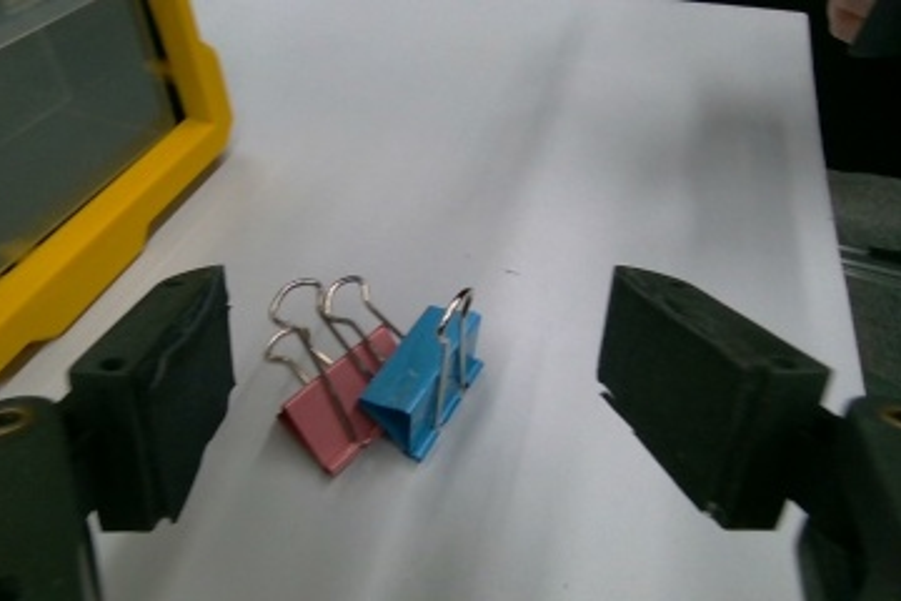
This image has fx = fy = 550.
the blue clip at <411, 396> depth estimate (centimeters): 15.2
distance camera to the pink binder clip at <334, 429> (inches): 6.4
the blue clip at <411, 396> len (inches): 1.7
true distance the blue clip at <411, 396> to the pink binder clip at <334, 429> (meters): 0.028
